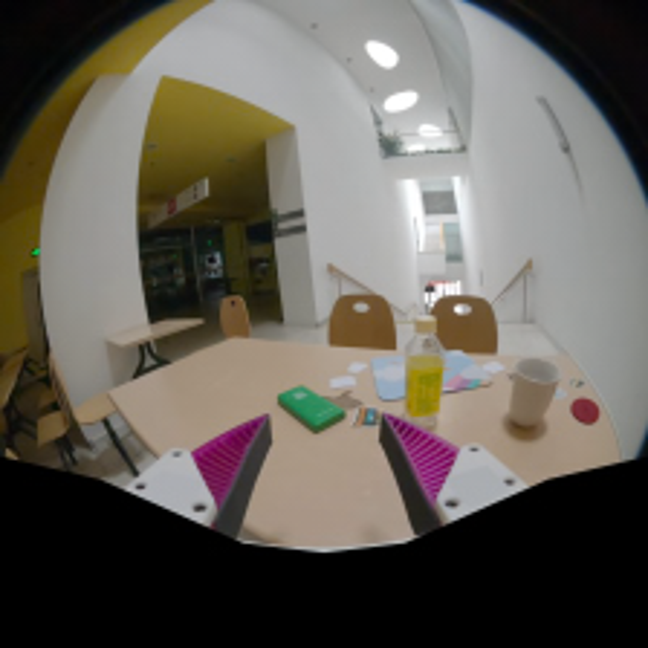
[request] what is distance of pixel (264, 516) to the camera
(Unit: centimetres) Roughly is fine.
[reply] About 22 cm.
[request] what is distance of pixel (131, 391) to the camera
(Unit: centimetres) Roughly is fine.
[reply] About 53 cm.
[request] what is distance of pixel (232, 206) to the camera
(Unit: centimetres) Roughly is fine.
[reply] About 669 cm.
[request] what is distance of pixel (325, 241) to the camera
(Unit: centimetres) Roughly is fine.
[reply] About 402 cm.
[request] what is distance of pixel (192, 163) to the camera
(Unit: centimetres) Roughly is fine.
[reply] About 350 cm.
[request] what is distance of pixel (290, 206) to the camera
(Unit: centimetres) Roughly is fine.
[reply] About 366 cm.
